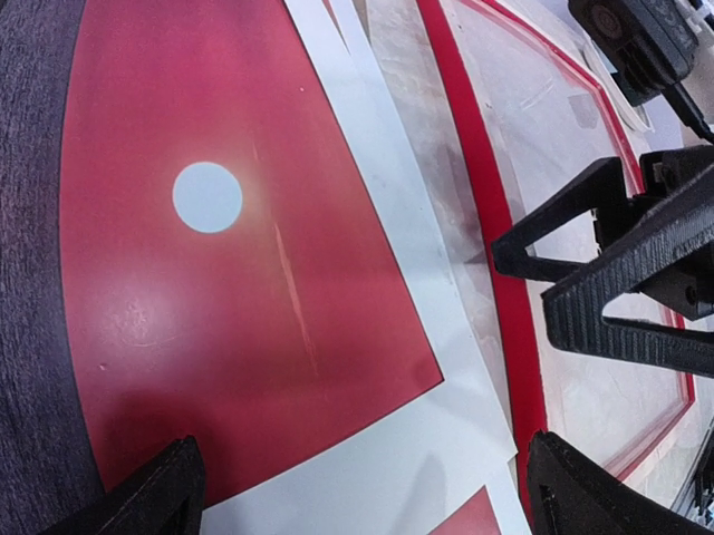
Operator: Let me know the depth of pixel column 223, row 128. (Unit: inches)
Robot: 5.2
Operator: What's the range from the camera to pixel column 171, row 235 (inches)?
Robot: 4.4
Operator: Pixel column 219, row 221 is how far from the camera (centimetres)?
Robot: 12.2
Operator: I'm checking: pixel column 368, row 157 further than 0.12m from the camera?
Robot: Yep.
